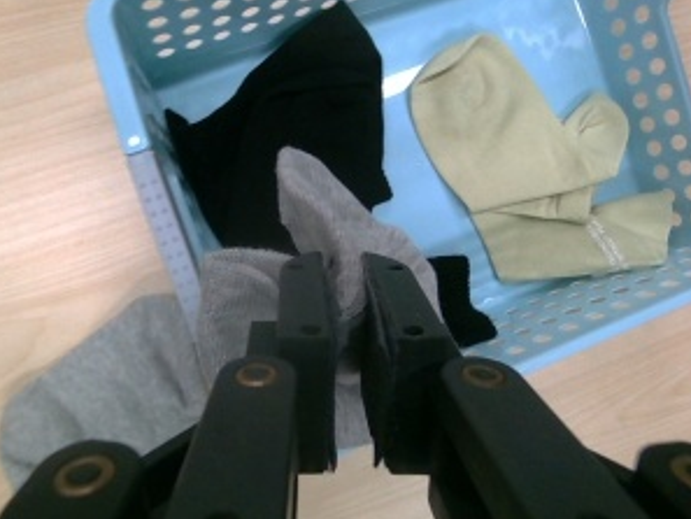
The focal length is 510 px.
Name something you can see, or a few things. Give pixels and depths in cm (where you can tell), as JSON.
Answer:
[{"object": "blue basket", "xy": [150, 54], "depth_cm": 23.8}, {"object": "grey sock", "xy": [312, 233]}]

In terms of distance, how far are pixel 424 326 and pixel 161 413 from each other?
9.12 inches

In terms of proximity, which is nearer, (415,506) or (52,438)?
(52,438)

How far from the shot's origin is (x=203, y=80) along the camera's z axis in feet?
0.88

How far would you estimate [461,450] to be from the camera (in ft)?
0.21

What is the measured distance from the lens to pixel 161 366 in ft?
0.88

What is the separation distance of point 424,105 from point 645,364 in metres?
0.22

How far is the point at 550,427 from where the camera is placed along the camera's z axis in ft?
0.20

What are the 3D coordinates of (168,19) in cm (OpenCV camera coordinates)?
(-8.0, -10.8, 21.9)

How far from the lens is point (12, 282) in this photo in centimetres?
24.7

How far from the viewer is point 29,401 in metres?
0.25

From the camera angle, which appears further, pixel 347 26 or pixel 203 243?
pixel 347 26

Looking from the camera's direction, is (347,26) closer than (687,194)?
Yes

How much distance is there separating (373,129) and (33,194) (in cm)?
18.5

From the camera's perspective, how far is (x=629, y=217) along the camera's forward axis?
1.032 feet

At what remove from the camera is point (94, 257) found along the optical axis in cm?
25.8

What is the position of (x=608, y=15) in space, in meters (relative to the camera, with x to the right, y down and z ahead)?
(0.154, -0.144, 0.314)

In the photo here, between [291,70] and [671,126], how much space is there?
0.716 ft
